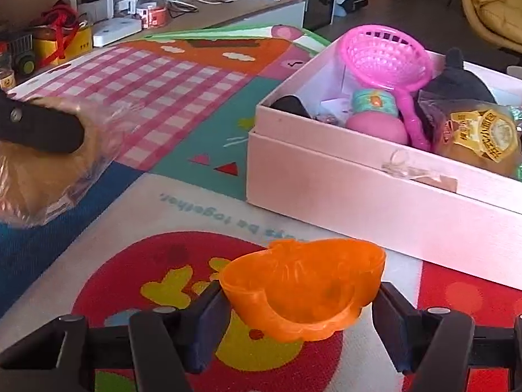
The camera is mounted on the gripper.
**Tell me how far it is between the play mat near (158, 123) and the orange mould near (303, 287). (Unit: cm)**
25.8 cm

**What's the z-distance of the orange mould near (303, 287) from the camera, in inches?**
4.7 in

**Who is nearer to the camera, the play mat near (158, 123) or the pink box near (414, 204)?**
the pink box

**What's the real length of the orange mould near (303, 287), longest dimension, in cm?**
4.5 cm

